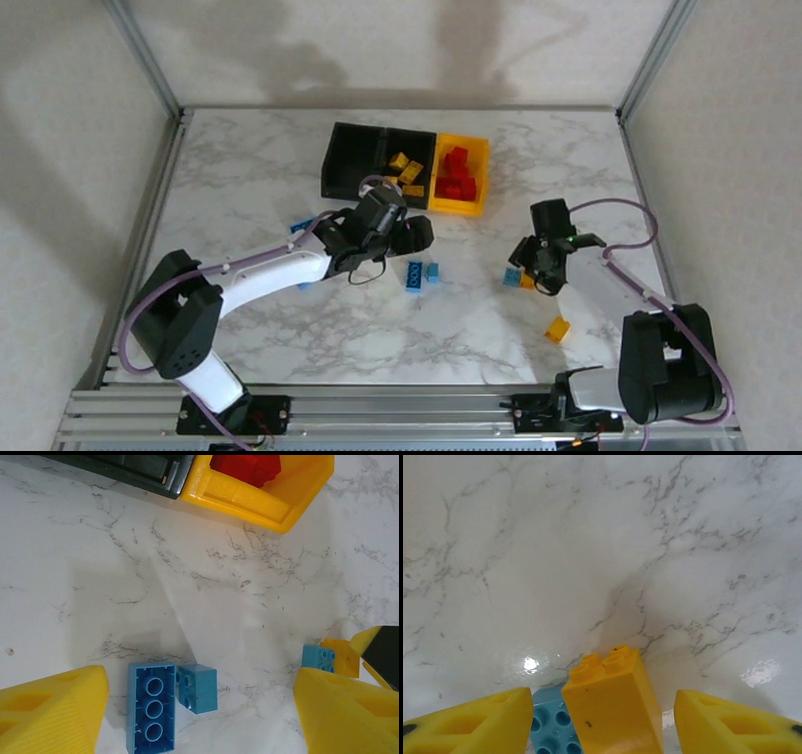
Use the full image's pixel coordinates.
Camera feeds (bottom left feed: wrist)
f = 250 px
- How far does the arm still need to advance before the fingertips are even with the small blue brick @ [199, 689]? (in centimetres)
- 5.9 cm
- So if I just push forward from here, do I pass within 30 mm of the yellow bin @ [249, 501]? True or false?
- false
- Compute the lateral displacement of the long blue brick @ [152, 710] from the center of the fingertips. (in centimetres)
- left 3.6 cm
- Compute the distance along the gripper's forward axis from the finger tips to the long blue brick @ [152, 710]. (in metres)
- 0.047 m
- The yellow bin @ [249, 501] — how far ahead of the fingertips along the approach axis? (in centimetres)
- 15.9 cm
